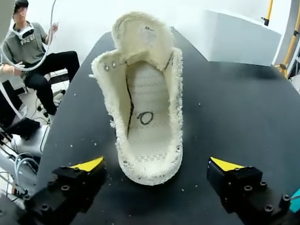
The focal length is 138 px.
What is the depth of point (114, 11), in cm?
112.0
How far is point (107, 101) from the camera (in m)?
0.141
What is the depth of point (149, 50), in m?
0.189
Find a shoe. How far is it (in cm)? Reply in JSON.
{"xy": [145, 107], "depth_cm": 21.4}
